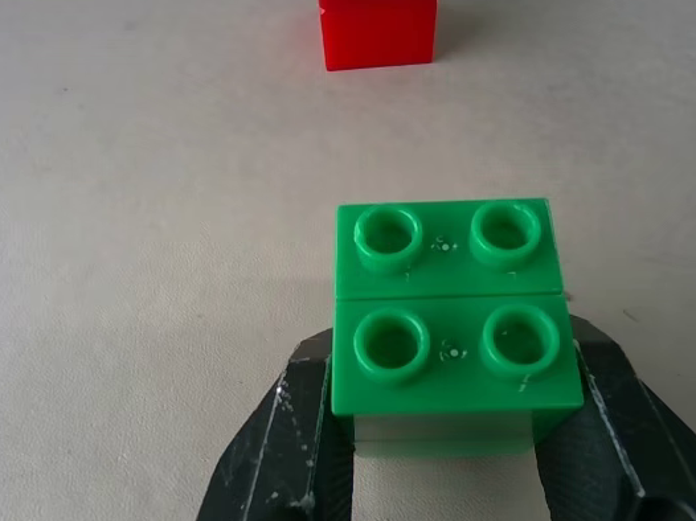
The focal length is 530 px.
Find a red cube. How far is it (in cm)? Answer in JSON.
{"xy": [377, 25], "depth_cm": 13.8}
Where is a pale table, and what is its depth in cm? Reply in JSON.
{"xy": [139, 213], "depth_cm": 12.0}
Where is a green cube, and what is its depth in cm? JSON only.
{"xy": [450, 319], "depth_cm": 7.3}
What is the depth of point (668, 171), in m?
0.124
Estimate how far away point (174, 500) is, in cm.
9.2
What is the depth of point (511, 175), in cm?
12.1
